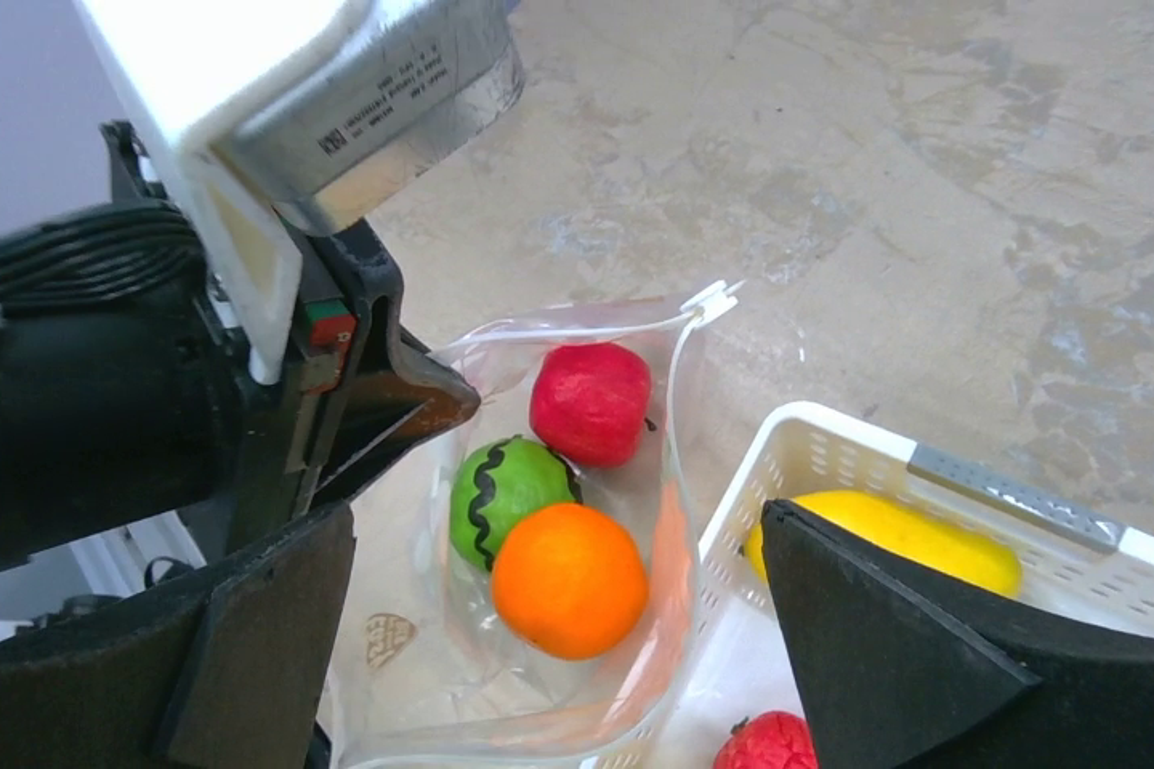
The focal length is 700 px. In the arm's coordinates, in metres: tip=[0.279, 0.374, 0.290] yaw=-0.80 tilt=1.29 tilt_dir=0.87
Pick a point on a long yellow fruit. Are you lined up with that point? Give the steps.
Long yellow fruit: pixel (914, 535)
Where the gripper would land, going straight down: (733, 650)
Error right in the image ≈ 0.094 m
Error up in the image ≈ 0.041 m
Image right, in the arm's axes = (cos(yaw), sin(yaw)) = (cos(-0.80), sin(-0.80)) = (0.697, -0.717)
Image up, in the arm's axes = (-sin(yaw), cos(yaw)) = (0.717, 0.697)
Move = error right × image right + error up × image up = 0.094 × (0.697, -0.717) + 0.041 × (0.717, 0.697) = (0.095, -0.039) m
Target = tip + move = (0.279, 0.374) + (0.095, -0.039) = (0.374, 0.335) m
Distance to move = √(0.095² + (-0.039)²) = 0.103 m
Lined up (within 0.02 m)? 0.103 ≥ 0.02, so no
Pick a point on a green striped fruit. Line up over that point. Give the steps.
Green striped fruit: pixel (516, 479)
Where the gripper would land, going straight down: (733, 650)
Error right in the image ≈ -0.097 m
Error up in the image ≈ 0.084 m
Image right, in the arm's axes = (cos(yaw), sin(yaw)) = (cos(-0.80), sin(-0.80)) = (0.697, -0.717)
Image up, in the arm's axes = (-sin(yaw), cos(yaw)) = (0.717, 0.697)
Move = error right × image right + error up × image up = -0.097 × (0.697, -0.717) + 0.084 × (0.717, 0.697) = (-0.007, 0.128) m
Target = tip + move = (0.279, 0.374) + (-0.007, 0.128) = (0.272, 0.502) m
Distance to move = √((-0.007)² + 0.128²) = 0.128 m
Lined up already (within 0.02 m)? 0.128 ≥ 0.02, so no
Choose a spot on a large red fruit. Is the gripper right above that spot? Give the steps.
Large red fruit: pixel (593, 385)
Where the gripper would land, going straight down: (733, 650)
Error right in the image ≈ -0.054 m
Error up in the image ≈ 0.137 m
Image right, in the arm's axes = (cos(yaw), sin(yaw)) = (cos(-0.80), sin(-0.80)) = (0.697, -0.717)
Image up, in the arm's axes = (-sin(yaw), cos(yaw)) = (0.717, 0.697)
Move = error right × image right + error up × image up = -0.054 × (0.697, -0.717) + 0.137 × (0.717, 0.697) = (0.061, 0.134) m
Target = tip + move = (0.279, 0.374) + (0.061, 0.134) = (0.340, 0.508) m
Distance to move = √(0.061² + 0.134²) = 0.147 m
Lined up (within 0.02 m)? 0.147 ≥ 0.02, so no
